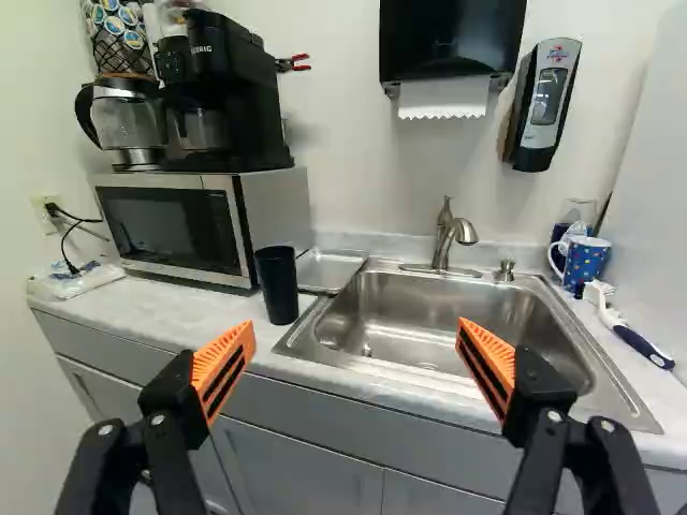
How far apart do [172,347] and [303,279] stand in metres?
0.36

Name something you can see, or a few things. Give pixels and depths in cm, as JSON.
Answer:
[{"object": "shallow metal tray", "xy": [331, 268], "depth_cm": 88.6}, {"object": "pale countertop", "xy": [165, 312], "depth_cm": 64.2}, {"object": "brushed metal faucet", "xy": [442, 239], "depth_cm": 77.6}, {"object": "silver microwave", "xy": [165, 223], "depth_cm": 68.4}, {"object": "stainless steel sink", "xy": [429, 312], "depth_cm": 83.6}]

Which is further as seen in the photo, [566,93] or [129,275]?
[129,275]

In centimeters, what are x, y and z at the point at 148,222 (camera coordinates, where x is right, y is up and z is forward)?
(-56.7, 12.8, 70.2)

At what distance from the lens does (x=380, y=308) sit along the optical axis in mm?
885

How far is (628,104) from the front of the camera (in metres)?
0.62

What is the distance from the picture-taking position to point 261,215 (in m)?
0.68

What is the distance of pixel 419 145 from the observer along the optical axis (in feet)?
2.69

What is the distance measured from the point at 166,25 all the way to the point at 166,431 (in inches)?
37.23

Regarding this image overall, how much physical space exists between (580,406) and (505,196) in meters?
0.62

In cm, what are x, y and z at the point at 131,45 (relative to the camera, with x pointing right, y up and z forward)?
(-67.3, 67.8, 74.0)

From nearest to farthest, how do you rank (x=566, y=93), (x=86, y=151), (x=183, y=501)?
(x=183, y=501) → (x=566, y=93) → (x=86, y=151)

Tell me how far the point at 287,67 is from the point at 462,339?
894mm

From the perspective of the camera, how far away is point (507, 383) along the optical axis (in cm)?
11.9

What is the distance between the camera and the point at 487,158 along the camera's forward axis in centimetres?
77.8

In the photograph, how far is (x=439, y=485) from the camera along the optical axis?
461 millimetres

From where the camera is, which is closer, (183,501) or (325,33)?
(183,501)

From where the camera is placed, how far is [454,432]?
0.40 m
